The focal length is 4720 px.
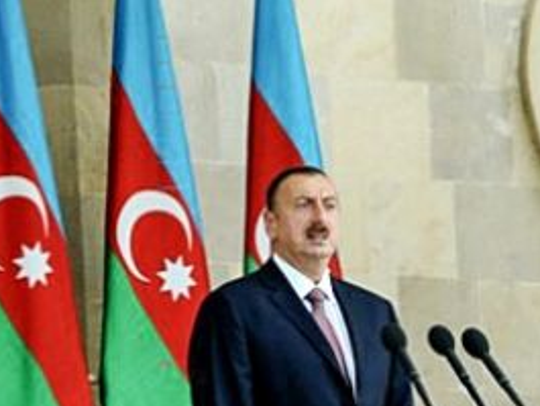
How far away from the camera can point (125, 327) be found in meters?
12.9

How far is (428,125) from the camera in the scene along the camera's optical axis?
14.0 m

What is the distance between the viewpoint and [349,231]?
1382 centimetres

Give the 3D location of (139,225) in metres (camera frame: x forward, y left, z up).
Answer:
(13.02, 0.36, -0.06)

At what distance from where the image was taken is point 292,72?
13401mm

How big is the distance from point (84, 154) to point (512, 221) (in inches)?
56.6

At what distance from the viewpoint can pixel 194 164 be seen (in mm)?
13577

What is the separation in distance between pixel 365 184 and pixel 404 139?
0.20 m

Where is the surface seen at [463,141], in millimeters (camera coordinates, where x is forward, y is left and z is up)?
(14094, -578, 183)

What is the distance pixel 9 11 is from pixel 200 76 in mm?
850

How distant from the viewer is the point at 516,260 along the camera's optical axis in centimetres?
1413

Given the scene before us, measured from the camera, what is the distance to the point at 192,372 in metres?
10.8

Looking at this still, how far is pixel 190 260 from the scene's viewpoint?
42.8 ft

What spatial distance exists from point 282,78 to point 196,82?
35 centimetres

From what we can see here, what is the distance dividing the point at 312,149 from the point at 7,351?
1.18 meters

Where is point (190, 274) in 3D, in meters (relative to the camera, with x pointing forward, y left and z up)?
(13.05, 0.22, -0.20)

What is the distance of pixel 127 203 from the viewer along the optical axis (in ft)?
42.7

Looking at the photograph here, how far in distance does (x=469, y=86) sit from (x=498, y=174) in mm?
276
